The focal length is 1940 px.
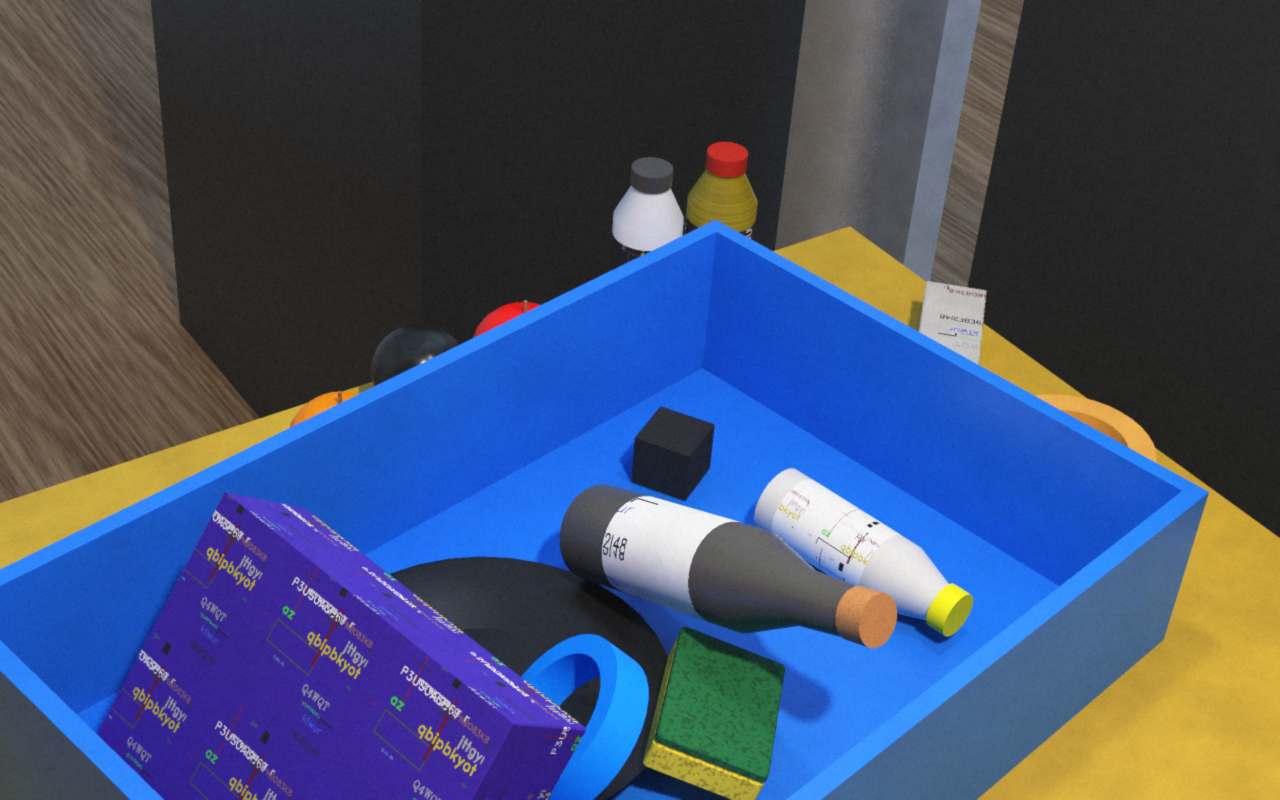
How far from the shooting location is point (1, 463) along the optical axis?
2679 millimetres

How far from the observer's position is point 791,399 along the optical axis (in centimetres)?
136.4

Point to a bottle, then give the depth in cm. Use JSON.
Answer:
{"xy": [859, 550], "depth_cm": 120.4}

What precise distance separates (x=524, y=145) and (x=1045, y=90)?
731 millimetres

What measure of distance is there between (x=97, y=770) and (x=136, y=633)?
0.194 metres

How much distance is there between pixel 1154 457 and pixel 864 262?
32.1 cm

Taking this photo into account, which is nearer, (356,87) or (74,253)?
(356,87)

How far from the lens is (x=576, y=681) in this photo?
1080 mm

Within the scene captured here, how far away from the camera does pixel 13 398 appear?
279.9cm

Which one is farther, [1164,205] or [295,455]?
[1164,205]

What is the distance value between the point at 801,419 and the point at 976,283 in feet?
1.470

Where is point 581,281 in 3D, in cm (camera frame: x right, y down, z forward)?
(-7.1, -14.3, 233.8)

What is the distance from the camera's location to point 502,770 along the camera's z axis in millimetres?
900

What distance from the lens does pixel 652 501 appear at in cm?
115.1

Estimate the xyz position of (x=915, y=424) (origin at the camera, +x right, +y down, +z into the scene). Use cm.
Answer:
(18.3, 1.6, 128.6)

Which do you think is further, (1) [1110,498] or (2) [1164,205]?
(2) [1164,205]

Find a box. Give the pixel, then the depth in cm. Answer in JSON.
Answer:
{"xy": [322, 681], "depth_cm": 95.0}

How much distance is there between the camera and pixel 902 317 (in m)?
1.497

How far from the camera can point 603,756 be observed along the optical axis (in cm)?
100.2
